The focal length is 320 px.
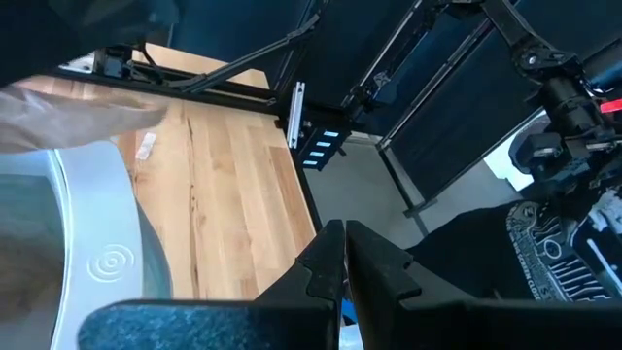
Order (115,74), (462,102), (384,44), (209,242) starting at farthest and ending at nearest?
(462,102)
(384,44)
(115,74)
(209,242)

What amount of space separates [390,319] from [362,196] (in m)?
2.01

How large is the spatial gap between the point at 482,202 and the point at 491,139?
3.562 ft

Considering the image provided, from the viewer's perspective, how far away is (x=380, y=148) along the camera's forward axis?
8.141 ft

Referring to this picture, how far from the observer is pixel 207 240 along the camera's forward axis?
50.8cm

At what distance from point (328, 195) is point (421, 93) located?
102.4cm

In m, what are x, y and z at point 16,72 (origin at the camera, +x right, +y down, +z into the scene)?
(-0.090, -0.032, 0.094)

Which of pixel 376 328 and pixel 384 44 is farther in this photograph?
pixel 384 44

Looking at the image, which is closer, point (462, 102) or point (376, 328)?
point (376, 328)

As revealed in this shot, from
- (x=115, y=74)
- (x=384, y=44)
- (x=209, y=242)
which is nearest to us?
(x=209, y=242)

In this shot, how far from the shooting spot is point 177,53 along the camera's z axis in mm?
746

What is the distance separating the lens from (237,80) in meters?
0.80

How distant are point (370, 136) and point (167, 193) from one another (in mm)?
2116

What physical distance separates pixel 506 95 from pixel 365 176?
96.2 centimetres

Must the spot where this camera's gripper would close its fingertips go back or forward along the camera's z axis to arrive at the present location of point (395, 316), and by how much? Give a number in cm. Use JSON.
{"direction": "back", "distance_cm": 5.1}

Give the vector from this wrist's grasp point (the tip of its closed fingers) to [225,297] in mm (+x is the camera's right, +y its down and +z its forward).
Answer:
(-140, 158, 356)

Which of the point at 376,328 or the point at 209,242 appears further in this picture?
the point at 209,242

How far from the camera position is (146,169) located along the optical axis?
53.4 centimetres

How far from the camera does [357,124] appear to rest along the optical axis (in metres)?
0.93

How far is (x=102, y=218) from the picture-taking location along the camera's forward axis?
0.16 meters

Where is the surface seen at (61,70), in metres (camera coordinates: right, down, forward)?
(-0.448, -0.191, 0.554)

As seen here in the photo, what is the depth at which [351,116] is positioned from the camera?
912 millimetres

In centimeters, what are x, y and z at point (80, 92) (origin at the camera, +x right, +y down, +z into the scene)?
(-42.2, -15.3, 56.4)

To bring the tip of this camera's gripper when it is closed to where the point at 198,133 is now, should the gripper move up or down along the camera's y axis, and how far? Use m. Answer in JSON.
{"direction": "up", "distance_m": 0.108}

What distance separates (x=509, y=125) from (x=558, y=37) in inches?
19.24

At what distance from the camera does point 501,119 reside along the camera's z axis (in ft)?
5.95

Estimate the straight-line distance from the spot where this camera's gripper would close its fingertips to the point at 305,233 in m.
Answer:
0.51
